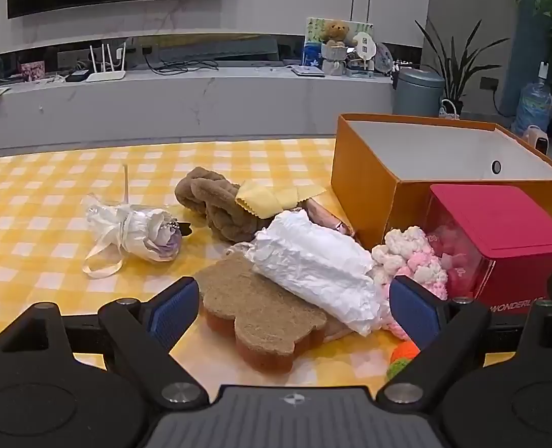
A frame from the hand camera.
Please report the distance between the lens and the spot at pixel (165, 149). 0.649 meters.
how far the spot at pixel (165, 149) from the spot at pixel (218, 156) 0.102 meters.
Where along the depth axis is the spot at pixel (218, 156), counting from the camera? 0.634 meters.
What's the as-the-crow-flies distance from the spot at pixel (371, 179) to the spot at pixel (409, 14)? 1.918 meters.
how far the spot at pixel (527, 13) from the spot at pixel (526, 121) 0.767 meters.
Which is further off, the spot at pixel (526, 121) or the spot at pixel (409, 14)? The spot at pixel (526, 121).
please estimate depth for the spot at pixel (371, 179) 0.397 meters.
